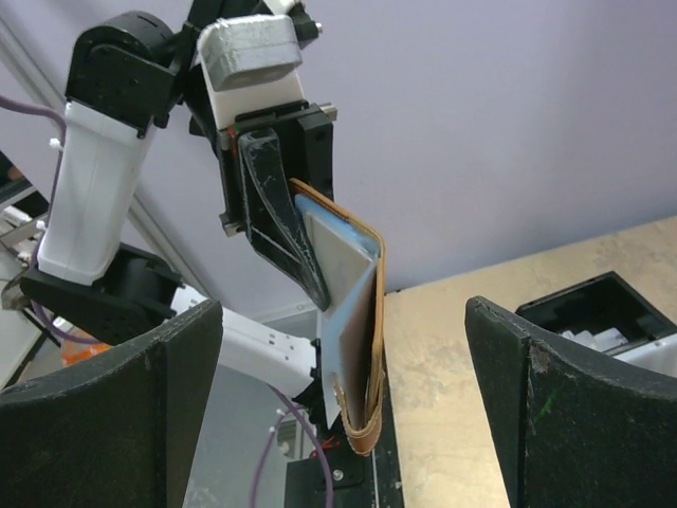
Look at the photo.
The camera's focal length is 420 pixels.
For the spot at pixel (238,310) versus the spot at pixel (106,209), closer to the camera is the spot at pixel (106,209).
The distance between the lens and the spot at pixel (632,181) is 72 cm.
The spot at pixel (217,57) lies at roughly 21 cm from the camera.
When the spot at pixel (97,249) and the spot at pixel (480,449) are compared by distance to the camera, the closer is the spot at pixel (97,249).
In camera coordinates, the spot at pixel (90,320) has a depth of 41 cm.
